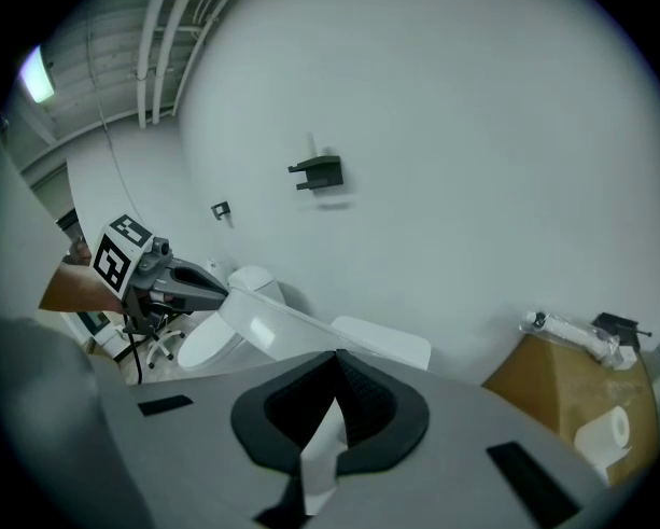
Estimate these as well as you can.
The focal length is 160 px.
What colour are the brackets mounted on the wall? black
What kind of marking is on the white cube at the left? black-and-white square fiducial markers
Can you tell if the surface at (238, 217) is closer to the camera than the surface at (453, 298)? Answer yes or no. No.
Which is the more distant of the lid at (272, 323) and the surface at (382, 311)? The surface at (382, 311).
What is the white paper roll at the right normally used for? wiping after using the toilet
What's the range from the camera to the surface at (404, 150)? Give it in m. 0.38 metres.
